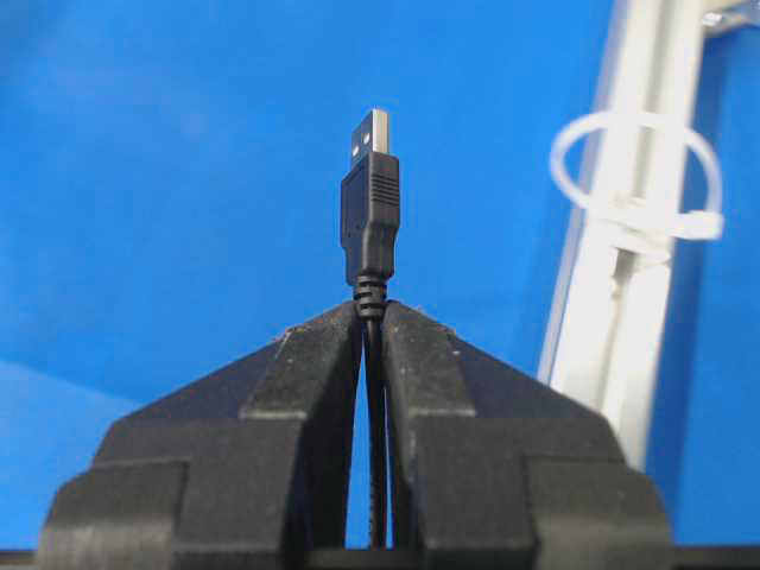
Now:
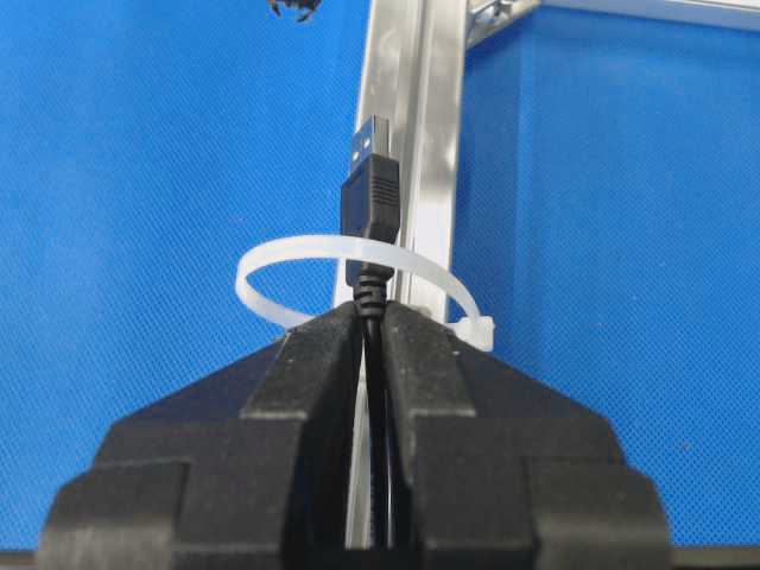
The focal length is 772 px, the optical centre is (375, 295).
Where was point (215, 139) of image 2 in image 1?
[483, 83]
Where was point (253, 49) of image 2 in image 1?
[514, 23]
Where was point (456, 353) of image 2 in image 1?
on the gripper
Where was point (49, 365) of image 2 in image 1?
hidden
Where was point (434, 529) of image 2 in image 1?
on the gripper
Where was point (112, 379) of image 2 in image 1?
[400, 238]
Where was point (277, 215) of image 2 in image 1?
[528, 144]
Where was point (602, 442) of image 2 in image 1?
on the gripper
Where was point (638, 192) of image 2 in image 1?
out of view
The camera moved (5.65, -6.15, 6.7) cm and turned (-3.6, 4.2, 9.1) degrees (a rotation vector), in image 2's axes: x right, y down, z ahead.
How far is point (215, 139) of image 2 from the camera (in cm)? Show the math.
In image 1: (483, 83)
Lens distortion: small
With the camera's turn undone = (483, 83) rotated by (3.6, -4.2, -9.1) degrees = (388, 21)
Parallax in x = 388 − 215 = 173 px
Pixels from centre = 388 − 375 = 13 px
Depth = (focal length × move right − pixels from centre × move ahead) / parallax = (772 × 5.65 − 13 × 6.7) / 173 = (4361.8 − 87.1) / 173 = 4274.7 / 173 = 24.7 cm
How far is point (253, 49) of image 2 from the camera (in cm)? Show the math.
In image 1: (514, 23)
Lens distortion: small
With the camera's turn undone = (514, 23) rotated by (3.6, -4.2, -9.1) degrees = (410, -45)
Parallax in x = 410 − 253 = 157 px
Pixels from centre = 410 − 375 = 35 px
Depth = (focal length × move right − pixels from centre × move ahead) / parallax = (772 × 5.65 − 35 × 6.7) / 157 = (4361.8 − 234.5) / 157 = 4127.3 / 157 = 26.3 cm
